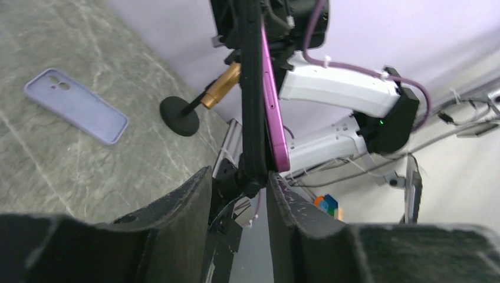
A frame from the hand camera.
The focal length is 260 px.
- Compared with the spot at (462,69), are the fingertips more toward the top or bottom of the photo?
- bottom
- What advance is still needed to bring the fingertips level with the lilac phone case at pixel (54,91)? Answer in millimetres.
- 246 mm
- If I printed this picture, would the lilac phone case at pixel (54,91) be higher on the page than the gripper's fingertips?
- yes
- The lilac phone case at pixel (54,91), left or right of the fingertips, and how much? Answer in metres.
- left 0.319 m
